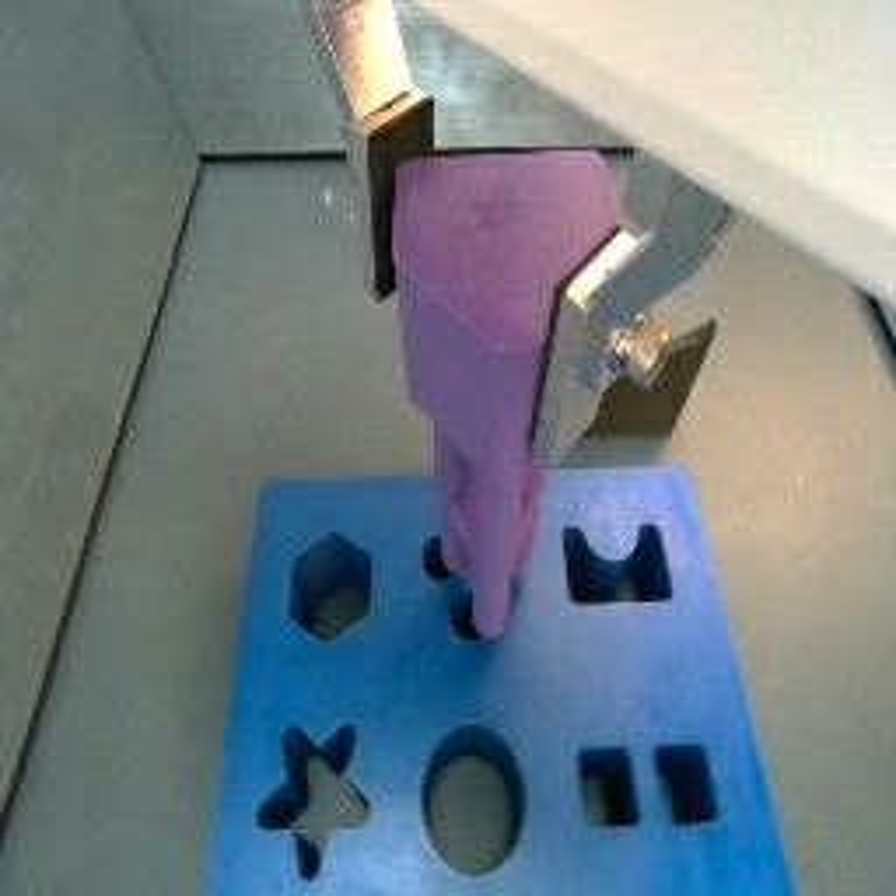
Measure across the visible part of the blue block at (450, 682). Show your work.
Physical size ≈ 22.4 cm
Opposite edges: (236, 682), (736, 682)
Apparent size = 736 − 236 = 500 px
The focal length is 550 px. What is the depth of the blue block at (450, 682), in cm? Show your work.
Distance from the camera = focal length × physical size / apparent size = 550 × 22.4 / 500 = 24.6 cm
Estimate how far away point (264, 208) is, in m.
0.467
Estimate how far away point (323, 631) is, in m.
0.301
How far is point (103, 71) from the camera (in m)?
0.404
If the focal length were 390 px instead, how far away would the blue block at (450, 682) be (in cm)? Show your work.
Distance from the camera = focal length × physical size / apparent size = 390 × 22.4 / 500 = 17.5 cm
